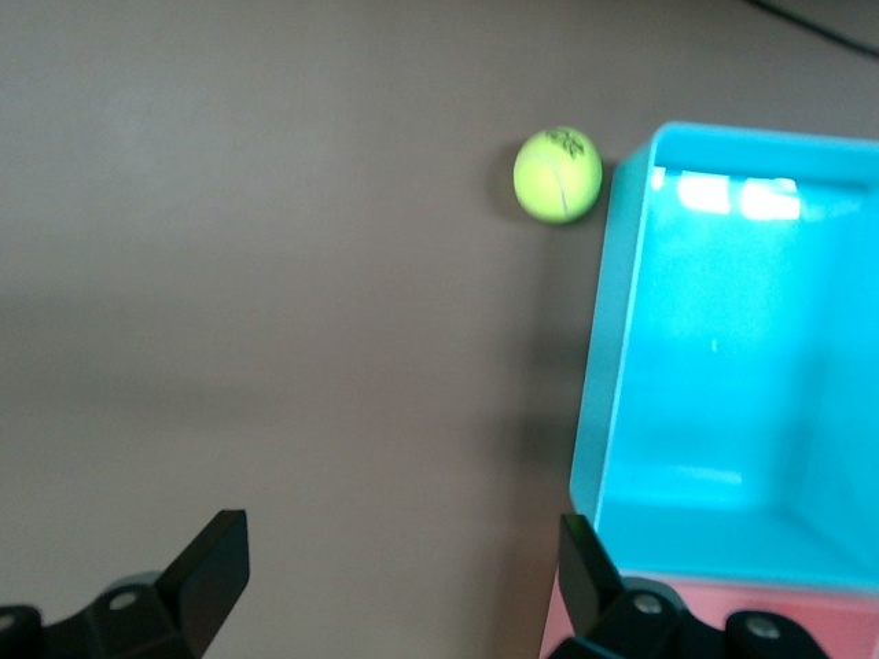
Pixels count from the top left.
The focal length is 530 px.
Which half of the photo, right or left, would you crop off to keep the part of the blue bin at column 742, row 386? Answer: left
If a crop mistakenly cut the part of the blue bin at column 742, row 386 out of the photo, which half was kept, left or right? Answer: left
